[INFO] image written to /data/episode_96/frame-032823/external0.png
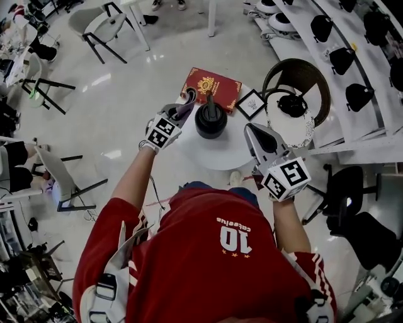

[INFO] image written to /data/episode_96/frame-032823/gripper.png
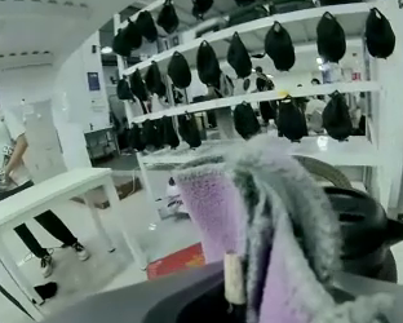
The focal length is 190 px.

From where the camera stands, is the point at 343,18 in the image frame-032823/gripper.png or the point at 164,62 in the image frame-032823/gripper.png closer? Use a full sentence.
Out of the point at 343,18 in the image frame-032823/gripper.png and the point at 164,62 in the image frame-032823/gripper.png, closest to the camera is the point at 343,18 in the image frame-032823/gripper.png.

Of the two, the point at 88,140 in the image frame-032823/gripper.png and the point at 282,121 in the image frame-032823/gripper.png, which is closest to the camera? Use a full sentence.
Comparing the point at 88,140 in the image frame-032823/gripper.png and the point at 282,121 in the image frame-032823/gripper.png, the smaller distance from the camera belongs to the point at 282,121 in the image frame-032823/gripper.png.

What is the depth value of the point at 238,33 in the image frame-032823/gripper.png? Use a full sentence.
The camera is separated from the point at 238,33 in the image frame-032823/gripper.png by 1031mm.

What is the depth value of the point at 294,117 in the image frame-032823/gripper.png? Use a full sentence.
The distance between the lens and the point at 294,117 in the image frame-032823/gripper.png is 944mm.

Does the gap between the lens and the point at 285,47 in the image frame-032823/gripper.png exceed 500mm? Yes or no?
yes

